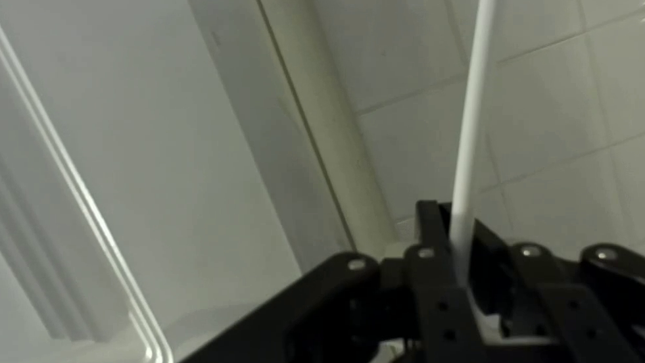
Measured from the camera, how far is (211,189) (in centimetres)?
13.7

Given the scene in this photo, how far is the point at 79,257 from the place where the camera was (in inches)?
5.75

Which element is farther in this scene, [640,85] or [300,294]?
[640,85]

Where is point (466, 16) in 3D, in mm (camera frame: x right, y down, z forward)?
(123, -142, 403)

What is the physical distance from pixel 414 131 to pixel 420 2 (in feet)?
0.365

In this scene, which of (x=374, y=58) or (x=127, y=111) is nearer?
(x=127, y=111)

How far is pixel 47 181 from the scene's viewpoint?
0.457 feet

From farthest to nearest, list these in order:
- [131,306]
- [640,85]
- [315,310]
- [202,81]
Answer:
1. [640,85]
2. [131,306]
3. [202,81]
4. [315,310]

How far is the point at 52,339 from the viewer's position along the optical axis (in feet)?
0.505

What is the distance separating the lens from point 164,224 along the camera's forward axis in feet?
0.459

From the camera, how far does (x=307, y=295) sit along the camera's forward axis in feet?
0.352

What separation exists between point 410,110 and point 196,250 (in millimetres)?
320

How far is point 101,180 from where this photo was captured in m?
0.137

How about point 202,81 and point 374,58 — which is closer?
point 202,81

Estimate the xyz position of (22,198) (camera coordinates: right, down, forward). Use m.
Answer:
(-0.083, 0.005, 0.141)

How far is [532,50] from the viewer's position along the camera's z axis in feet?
1.342

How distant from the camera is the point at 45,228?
143mm

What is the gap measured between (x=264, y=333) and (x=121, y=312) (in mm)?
76

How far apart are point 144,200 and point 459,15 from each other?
346mm

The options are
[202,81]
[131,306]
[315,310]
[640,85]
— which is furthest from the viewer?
[640,85]

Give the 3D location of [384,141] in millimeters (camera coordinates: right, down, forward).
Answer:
(57, -37, 438)

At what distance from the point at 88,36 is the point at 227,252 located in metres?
0.067

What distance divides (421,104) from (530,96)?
9.9 cm
